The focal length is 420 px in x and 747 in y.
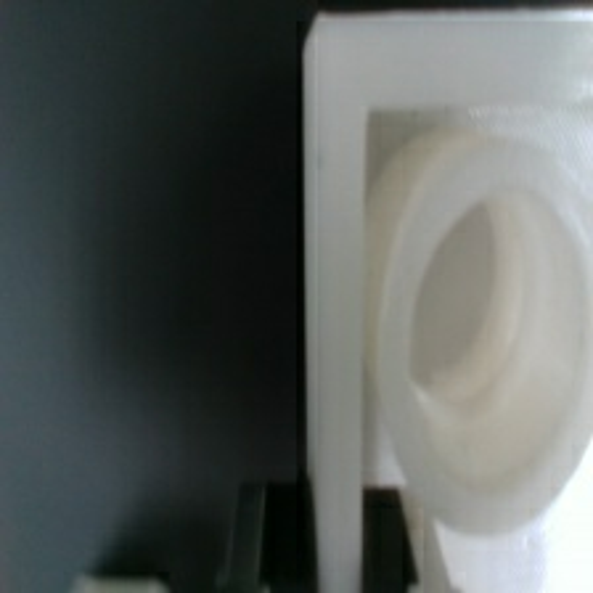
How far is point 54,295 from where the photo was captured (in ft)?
0.326

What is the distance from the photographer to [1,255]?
0.320 ft

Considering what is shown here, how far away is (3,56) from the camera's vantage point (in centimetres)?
9.2
